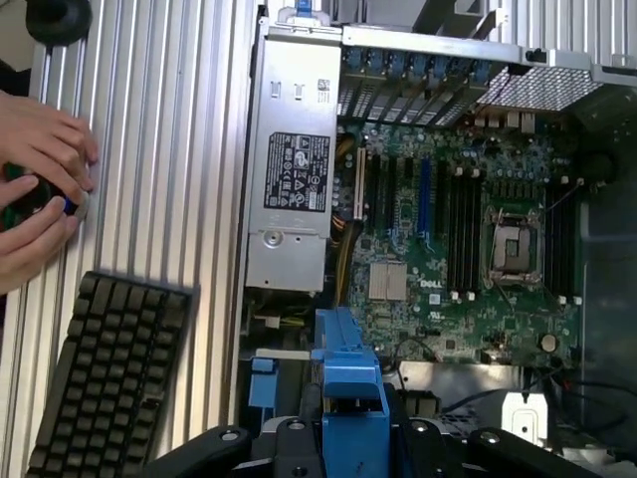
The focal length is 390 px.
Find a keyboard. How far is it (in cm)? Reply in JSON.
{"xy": [111, 377], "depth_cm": 43.1}
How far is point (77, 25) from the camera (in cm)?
48.2
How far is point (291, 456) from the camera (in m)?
0.084
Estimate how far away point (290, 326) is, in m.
0.390
